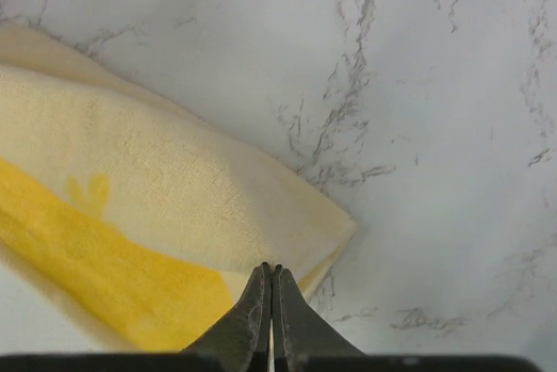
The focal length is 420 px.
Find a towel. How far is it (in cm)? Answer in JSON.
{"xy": [134, 212], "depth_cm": 18.1}
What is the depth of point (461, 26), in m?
0.233
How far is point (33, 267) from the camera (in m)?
0.249
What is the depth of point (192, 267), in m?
0.236
